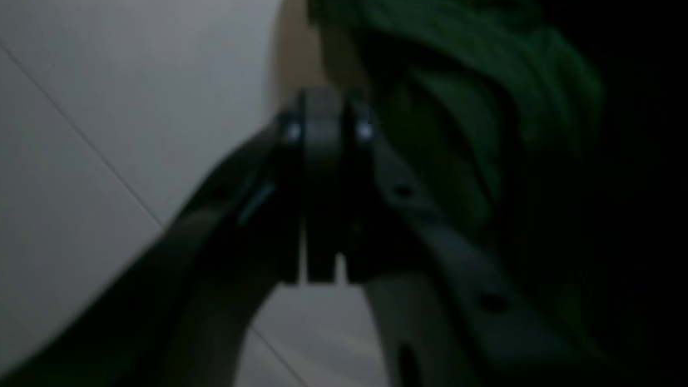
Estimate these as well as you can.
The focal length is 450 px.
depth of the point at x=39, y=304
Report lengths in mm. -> Roughly 265 mm.
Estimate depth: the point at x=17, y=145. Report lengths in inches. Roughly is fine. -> It's about 10 in away.
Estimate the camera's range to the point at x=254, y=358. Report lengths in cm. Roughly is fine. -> Depth: 25 cm.
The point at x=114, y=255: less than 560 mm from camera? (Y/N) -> Y
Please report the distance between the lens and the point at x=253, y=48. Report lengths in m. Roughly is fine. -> About 0.24 m from the camera.
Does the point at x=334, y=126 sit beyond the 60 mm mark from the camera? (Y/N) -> Y
